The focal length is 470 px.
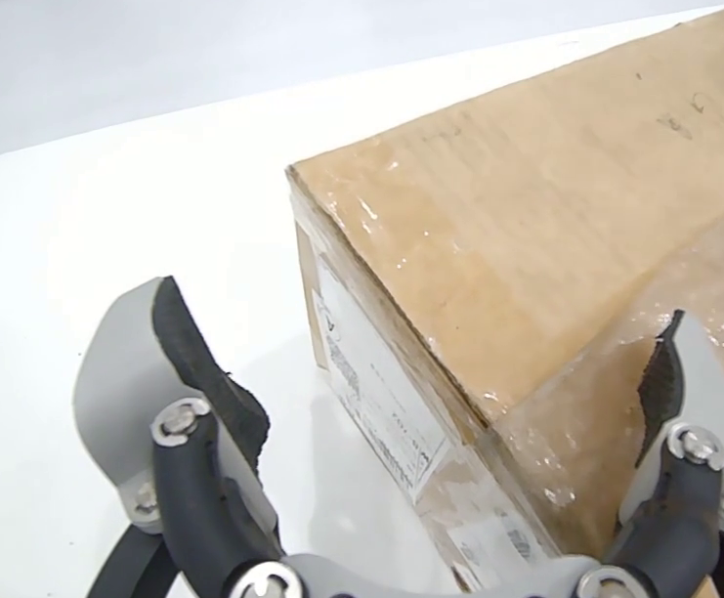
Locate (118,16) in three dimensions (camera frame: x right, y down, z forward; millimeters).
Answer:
(-735, -854, 1476)

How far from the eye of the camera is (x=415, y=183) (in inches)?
5.91

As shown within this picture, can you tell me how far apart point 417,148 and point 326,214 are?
4.2cm

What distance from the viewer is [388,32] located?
1511 millimetres

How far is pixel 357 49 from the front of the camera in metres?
1.46

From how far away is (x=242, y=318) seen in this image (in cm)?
54.6

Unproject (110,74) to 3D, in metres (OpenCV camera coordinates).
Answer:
(-0.682, -0.610, 1.346)

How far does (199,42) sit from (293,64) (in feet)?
0.94

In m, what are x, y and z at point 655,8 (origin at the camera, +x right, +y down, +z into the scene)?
(1.177, -1.188, 1.694)

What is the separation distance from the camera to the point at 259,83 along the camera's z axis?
53.57 inches

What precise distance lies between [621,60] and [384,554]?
1.511 feet

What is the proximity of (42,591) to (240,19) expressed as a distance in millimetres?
1579

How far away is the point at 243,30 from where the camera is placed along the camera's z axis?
4.829ft

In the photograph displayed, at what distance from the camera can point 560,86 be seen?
17.9 centimetres

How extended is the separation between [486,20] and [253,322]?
1.55 metres

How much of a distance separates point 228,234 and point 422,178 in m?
0.48

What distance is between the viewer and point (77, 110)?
1.28 metres

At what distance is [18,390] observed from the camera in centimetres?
45.1
